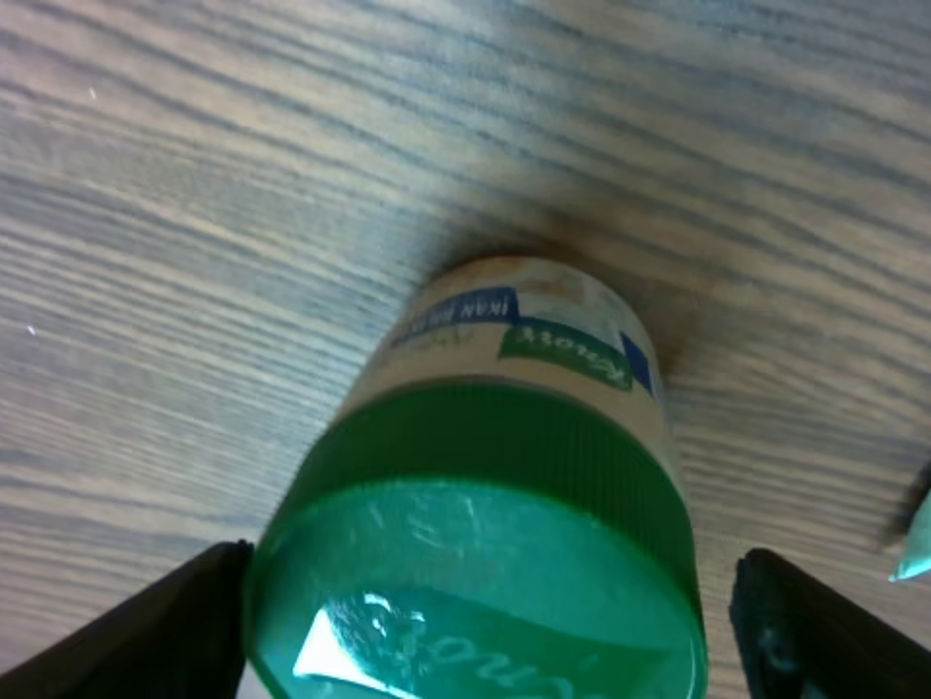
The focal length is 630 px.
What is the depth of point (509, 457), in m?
0.080
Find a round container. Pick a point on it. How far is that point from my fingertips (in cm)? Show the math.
Where the fingertips would meet: pixel (497, 578), depth ≈ 9.5 cm
Round container: pixel (472, 571), depth ≈ 7.9 cm
Forward = object depth − fingertip depth = 7.9 − 9.5 = -1.6 cm
Right of the fingertips ≈ -0.3 cm
Down from the fingertips ≈ -0.7 cm
Total distance = √(forward² + right² + down²) = √((-1.6)² + (-0.3)² + (-0.7)²) = 1.8 cm
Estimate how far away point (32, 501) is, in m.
0.205
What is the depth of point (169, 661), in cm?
7.2
